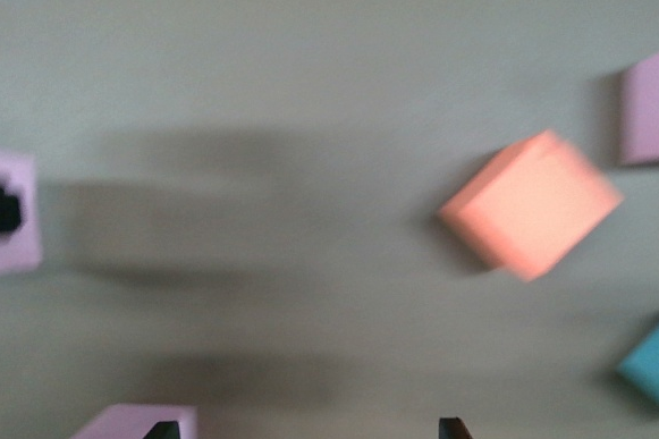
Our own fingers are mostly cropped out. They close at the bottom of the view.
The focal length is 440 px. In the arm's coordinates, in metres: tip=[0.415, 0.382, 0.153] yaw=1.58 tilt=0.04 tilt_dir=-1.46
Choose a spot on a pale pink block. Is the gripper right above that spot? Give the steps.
Pale pink block: pixel (14, 252)
Spot straight below the gripper: (332, 321)
Gap right in the image: about -0.188 m
Gap up in the image: about 0.059 m
Image right, in the arm's axes = (cos(yaw), sin(yaw)) = (cos(1.58), sin(1.58)) = (-0.009, 1.000)
Image up, in the arm's axes = (-sin(yaw), cos(yaw)) = (-1.000, -0.009)
Move = gap right * image right + gap up * image up = -0.188 * (-0.009, 1.000) + 0.059 * (-1.000, -0.009) = (-0.057, -0.189) m
New position = tip + move = (0.415, 0.382) + (-0.057, -0.189) = (0.358, 0.193) m
Length of the move = sqrt((-0.057)^2 + (-0.189)^2) = 0.197 m
Lined up (within 0.02 m)? 0.197 >= 0.02, so no
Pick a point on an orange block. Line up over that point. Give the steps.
Orange block: pixel (538, 197)
Spot straight below the gripper: (332, 321)
Gap right in the image: about 0.124 m
Gap up in the image: about 0.086 m
Image right, in the arm's axes = (cos(yaw), sin(yaw)) = (cos(1.58), sin(1.58)) = (-0.009, 1.000)
Image up, in the arm's axes = (-sin(yaw), cos(yaw)) = (-1.000, -0.009)
Move = gap right * image right + gap up * image up = 0.124 * (-0.009, 1.000) + 0.086 * (-1.000, -0.009) = (-0.087, 0.123) m
New position = tip + move = (0.415, 0.382) + (-0.087, 0.123) = (0.328, 0.505) m
Length of the move = sqrt((-0.087)^2 + 0.123^2) = 0.151 m
Lined up to begin with (within 0.02 m)? 0.151 >= 0.02, so no
